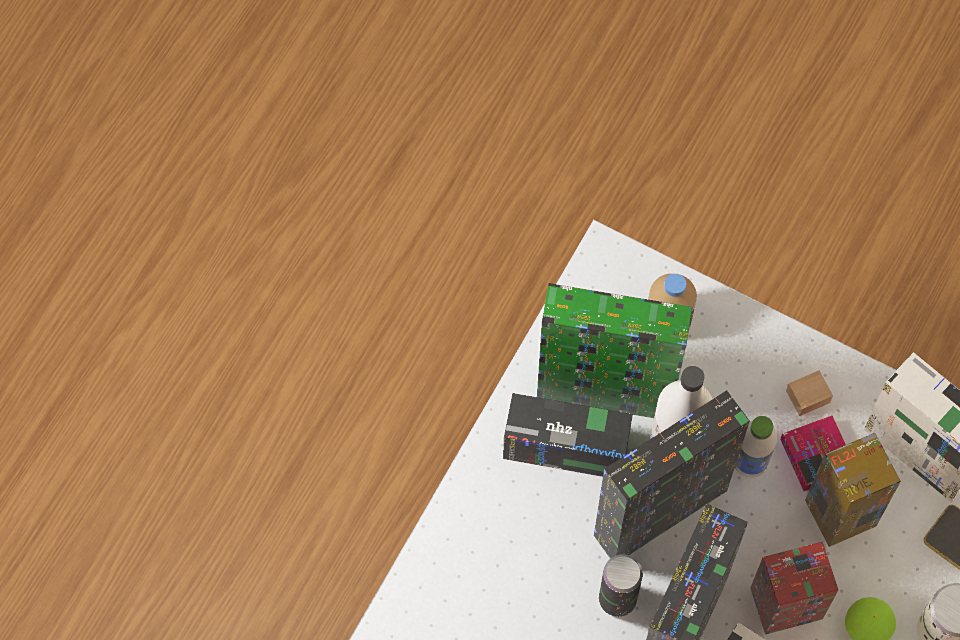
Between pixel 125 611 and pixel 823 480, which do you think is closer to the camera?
pixel 823 480

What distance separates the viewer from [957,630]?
123.06 inches

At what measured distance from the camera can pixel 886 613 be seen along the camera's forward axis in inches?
125.44

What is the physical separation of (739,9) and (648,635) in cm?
190.1

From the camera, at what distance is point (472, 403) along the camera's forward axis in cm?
427.4

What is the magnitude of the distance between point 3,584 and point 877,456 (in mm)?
1739

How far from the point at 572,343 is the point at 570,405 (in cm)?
14.9

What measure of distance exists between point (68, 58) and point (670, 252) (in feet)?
4.00

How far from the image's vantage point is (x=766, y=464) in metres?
3.28

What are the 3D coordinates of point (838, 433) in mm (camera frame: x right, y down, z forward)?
(506, 160, 3316)

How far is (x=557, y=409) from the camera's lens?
10.686 ft

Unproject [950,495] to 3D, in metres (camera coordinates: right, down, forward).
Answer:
(0.658, 0.245, 3.289)

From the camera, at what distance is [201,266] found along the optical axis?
4374 mm

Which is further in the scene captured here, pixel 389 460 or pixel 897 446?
pixel 389 460

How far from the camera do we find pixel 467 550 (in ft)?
10.76

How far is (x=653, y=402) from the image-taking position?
3292mm

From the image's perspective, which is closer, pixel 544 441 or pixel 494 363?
pixel 544 441
